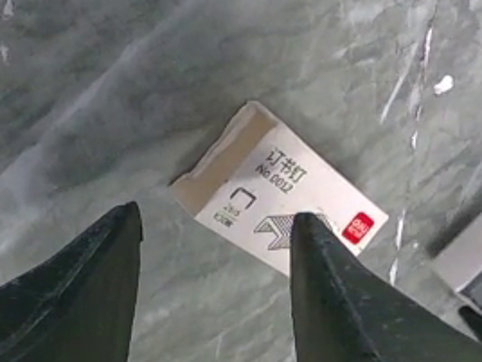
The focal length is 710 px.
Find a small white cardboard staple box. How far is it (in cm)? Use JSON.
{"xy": [258, 179], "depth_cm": 16.5}
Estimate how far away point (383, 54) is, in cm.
18.8
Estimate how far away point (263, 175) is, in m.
0.166
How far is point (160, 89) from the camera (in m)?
0.160
